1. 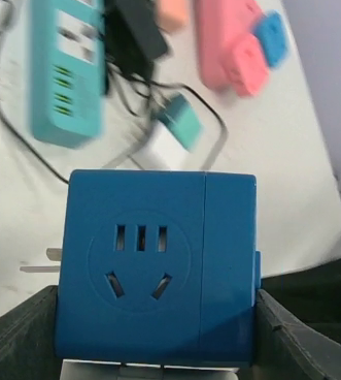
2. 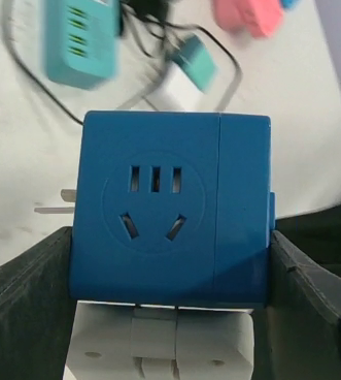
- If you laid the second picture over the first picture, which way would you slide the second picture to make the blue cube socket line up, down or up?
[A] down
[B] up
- [A] down
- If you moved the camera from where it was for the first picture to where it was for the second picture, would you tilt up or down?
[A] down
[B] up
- [A] down
